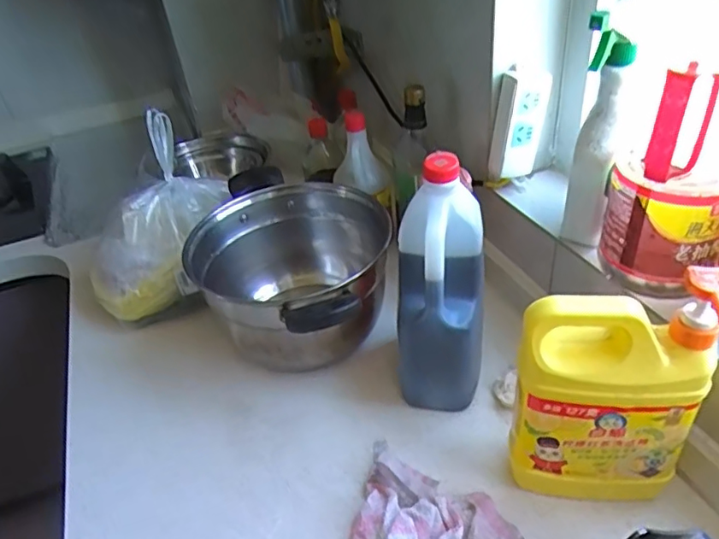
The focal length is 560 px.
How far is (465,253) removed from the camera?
572 mm

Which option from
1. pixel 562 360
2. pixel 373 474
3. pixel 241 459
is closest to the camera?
pixel 562 360

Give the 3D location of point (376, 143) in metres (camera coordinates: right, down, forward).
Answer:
(0.036, -0.263, 1.172)

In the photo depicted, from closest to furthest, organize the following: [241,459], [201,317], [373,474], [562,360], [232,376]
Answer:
[562,360]
[373,474]
[241,459]
[232,376]
[201,317]

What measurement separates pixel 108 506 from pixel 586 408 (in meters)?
0.513

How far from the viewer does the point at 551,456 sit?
0.505m

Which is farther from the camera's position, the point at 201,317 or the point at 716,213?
the point at 201,317

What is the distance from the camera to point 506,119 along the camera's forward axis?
0.687 metres

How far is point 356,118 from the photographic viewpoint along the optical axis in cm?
83.7

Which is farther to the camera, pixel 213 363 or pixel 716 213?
pixel 213 363

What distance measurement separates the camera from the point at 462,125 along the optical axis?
746 mm

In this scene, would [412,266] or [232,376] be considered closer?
[412,266]

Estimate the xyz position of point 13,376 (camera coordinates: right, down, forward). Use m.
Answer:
(-0.862, 0.266, 1.391)

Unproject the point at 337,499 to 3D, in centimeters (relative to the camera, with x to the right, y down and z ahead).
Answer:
(-2.3, 23.7, 57.7)

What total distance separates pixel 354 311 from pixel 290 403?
18.6 cm

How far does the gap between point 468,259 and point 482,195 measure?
9.24 inches

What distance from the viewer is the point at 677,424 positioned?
1.512 ft

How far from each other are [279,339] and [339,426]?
0.122 m

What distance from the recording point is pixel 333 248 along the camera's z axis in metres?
0.852

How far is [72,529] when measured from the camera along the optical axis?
59.3 centimetres

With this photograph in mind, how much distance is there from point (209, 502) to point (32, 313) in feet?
3.032

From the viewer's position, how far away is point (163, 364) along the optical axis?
85.7 cm

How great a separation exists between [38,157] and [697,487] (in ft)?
8.526
